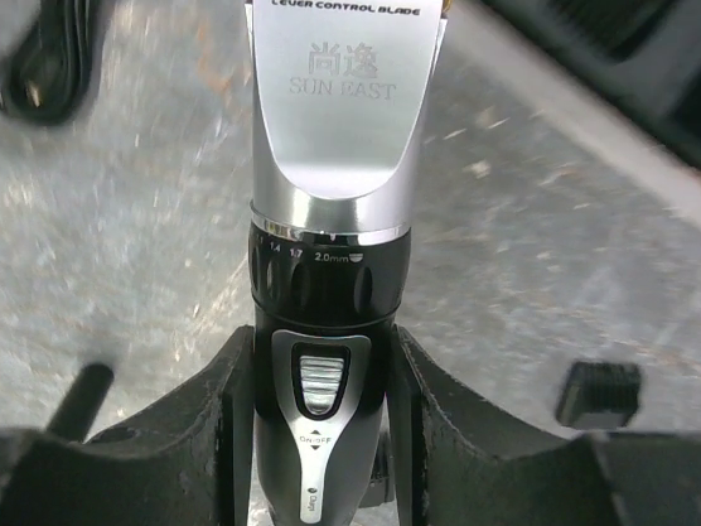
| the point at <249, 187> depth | 23.7 cm |
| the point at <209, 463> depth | 7.1 cm |
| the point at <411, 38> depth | 10.0 cm |
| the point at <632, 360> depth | 31.4 cm |
